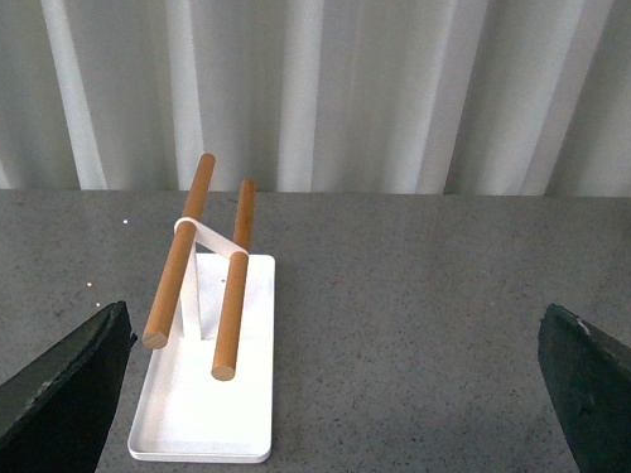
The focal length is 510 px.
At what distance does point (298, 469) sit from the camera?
37.7cm

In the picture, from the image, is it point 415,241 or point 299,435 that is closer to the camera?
point 299,435

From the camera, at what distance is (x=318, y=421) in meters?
0.413

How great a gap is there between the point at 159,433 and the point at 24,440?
0.356m

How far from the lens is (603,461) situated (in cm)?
8.7

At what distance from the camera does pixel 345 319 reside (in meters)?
0.517

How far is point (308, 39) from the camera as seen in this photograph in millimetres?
594

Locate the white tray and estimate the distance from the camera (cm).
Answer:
(206, 401), 41.6 cm

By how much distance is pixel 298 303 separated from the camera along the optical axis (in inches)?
20.92

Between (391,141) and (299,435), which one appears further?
(391,141)

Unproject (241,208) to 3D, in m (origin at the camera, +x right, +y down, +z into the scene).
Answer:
(-0.069, -0.026, 0.469)

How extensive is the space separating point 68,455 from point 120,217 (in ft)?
1.996

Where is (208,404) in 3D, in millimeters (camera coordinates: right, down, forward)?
(-88, 138, 414)

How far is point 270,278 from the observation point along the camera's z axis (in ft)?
1.816

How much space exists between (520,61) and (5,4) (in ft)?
2.123

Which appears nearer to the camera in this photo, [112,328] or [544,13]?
[112,328]

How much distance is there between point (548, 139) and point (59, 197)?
0.680 meters

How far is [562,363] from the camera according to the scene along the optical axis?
96 millimetres
